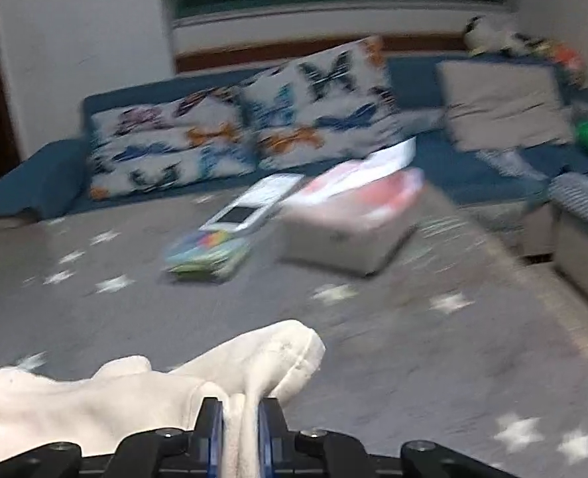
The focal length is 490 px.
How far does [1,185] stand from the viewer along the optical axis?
4.533ft

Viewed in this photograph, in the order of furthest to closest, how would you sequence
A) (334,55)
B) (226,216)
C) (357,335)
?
1. (334,55)
2. (226,216)
3. (357,335)

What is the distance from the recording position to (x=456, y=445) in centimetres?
22.6

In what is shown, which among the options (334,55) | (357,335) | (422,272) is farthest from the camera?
(334,55)

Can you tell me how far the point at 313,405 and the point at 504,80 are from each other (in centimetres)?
216.7

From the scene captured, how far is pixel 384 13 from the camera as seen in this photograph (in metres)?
2.52

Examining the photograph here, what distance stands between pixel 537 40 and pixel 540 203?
1208mm

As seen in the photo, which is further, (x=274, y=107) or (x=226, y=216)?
(x=274, y=107)

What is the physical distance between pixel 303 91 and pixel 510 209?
3.019ft

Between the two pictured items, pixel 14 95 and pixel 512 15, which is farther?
pixel 512 15

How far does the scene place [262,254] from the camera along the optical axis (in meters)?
0.44

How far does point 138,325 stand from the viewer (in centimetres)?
35.6

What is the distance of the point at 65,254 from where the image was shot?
0.50 meters

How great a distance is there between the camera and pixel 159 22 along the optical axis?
6.501 ft

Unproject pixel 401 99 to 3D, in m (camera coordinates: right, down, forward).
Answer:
(0.477, -0.616, 2.070)

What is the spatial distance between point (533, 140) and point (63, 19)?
2111mm

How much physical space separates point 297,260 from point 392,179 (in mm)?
109

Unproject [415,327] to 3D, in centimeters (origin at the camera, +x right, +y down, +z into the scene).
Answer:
(8.4, 5.9, 32.4)

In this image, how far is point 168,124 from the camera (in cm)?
188.4

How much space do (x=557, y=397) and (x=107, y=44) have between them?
219.1 cm

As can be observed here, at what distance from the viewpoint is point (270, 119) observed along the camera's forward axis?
6.356 feet

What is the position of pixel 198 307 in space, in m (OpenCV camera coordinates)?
(-0.074, 0.052, 0.373)

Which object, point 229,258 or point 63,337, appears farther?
point 229,258
